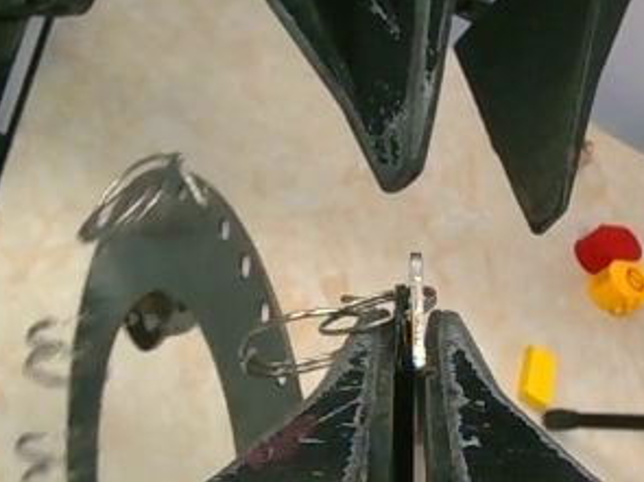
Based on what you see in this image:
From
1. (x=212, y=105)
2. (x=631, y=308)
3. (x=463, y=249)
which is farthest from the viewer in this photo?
(x=631, y=308)

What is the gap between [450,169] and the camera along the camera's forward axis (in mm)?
837

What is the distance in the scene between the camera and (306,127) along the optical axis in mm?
766

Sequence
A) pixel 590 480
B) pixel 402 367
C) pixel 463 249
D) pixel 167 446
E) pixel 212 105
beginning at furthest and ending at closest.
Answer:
pixel 463 249
pixel 212 105
pixel 167 446
pixel 402 367
pixel 590 480

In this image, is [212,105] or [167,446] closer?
[167,446]

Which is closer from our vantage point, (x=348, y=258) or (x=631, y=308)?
(x=348, y=258)

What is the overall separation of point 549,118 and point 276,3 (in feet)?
0.261

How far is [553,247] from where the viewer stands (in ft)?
2.837

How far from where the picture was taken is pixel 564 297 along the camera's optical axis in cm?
83.7

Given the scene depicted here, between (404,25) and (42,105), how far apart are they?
47.2 cm

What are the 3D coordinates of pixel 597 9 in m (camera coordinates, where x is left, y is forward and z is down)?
(-0.074, 0.246, -0.062)

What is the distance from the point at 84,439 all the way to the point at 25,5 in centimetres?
24.2

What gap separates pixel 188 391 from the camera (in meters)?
0.600

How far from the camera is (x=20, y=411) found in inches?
21.34

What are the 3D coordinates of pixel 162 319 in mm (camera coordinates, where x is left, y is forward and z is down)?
(98, 617, 49)

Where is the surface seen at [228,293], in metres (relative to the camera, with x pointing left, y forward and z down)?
(0.061, 0.648, 0.035)

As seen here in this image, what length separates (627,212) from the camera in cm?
95.9

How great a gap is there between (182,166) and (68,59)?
0.348 feet

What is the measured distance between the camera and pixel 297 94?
0.779m

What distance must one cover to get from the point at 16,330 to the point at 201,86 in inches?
9.81

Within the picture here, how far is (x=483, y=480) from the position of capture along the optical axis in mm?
84

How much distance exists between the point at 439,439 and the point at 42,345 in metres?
0.501
